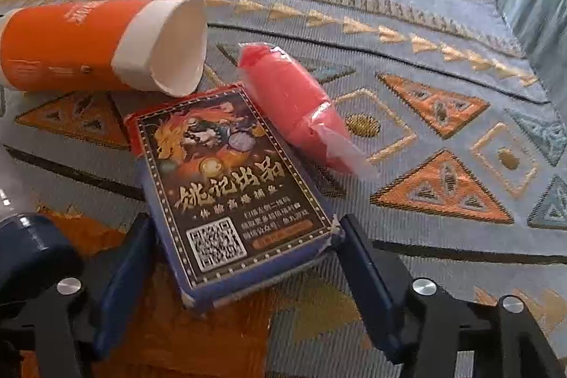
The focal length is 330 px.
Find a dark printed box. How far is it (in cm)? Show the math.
Pixel: (228, 187)
Edge pixels: (154, 217), (294, 164)
Size in the image = √((294 − 154)² + (217 − 164)²) = 150 px
Physical size ≈ 5.4 cm
Distance from the camera = focal length × physical size / size in the image = 330 × 5.4 / 150 = 11.9 cm
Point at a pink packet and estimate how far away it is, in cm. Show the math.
Pixel: (298, 106)
Edge pixels: (282, 135), (327, 96)
Size in the image = √((327 − 282)² + (135 − 96)²) = 60 px
Physical size ≈ 2.3 cm
Distance from the camera = focal length × physical size / size in the image = 330 × 2.3 / 60 = 12.6 cm
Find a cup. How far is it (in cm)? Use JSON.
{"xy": [101, 51], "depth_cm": 12.2}
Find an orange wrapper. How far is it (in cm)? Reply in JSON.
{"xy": [186, 361], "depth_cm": 9.2}
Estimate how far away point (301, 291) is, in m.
0.12
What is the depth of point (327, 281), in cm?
11.7
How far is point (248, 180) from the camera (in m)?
0.12
